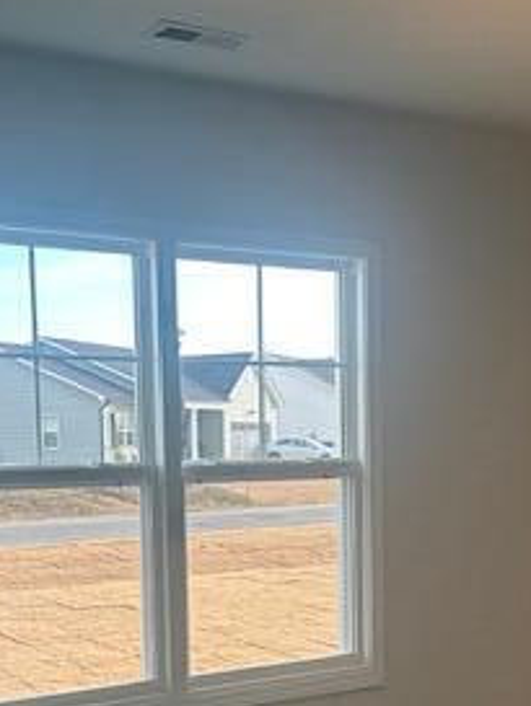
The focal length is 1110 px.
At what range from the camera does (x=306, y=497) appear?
12.1ft

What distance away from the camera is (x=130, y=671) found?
10.8 ft

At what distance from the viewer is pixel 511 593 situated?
4.03 metres

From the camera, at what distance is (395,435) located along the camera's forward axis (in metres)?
3.80

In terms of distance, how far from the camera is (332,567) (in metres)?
3.73

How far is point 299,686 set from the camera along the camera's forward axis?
138 inches

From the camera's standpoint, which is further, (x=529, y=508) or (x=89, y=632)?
(x=529, y=508)

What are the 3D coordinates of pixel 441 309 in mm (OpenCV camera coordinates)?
(618, -144, 3954)

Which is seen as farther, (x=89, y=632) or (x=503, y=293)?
(x=503, y=293)

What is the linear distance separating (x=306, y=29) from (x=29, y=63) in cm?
78

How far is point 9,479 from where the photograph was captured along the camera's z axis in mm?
3116

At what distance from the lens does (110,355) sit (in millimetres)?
3340

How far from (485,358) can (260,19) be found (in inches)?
61.7

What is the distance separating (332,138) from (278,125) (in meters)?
0.21

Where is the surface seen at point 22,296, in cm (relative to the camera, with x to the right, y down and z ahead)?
(-69, -15, 321)

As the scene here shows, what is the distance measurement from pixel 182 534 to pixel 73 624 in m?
0.43

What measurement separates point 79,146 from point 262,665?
169 centimetres

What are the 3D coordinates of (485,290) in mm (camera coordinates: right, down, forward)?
(791, -212, 4064)

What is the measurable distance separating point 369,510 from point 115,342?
1.05 meters

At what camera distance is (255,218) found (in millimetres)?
3584
